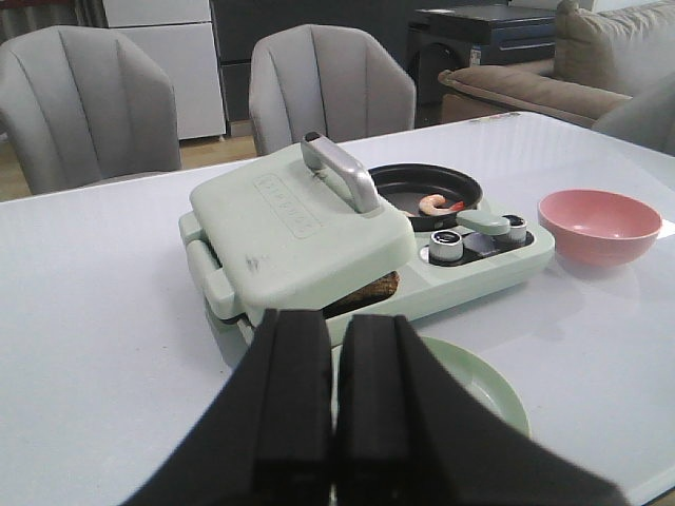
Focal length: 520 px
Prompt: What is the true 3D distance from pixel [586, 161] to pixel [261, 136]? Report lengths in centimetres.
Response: Around 78.7 cm.

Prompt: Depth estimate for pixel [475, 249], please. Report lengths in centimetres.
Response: Around 54.0 cm.

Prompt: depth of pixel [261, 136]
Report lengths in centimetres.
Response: Around 135.8 cm.

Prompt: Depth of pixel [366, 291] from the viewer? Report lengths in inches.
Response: Around 18.2 in.

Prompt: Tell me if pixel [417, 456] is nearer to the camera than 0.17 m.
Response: Yes.

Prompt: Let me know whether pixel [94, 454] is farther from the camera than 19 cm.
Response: Yes.

